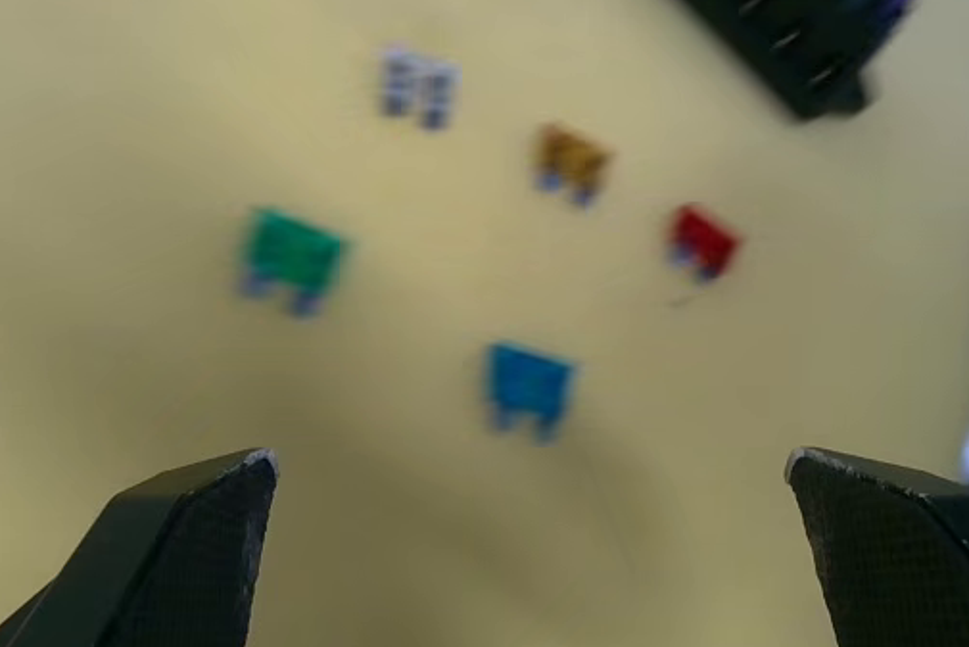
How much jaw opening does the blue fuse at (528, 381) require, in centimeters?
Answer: Edge to edge, the blue fuse at (528, 381) spans 1.9 centimeters.
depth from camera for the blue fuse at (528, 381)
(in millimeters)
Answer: From the viewpoint of this photo, the blue fuse at (528, 381) is 164 millimeters away.
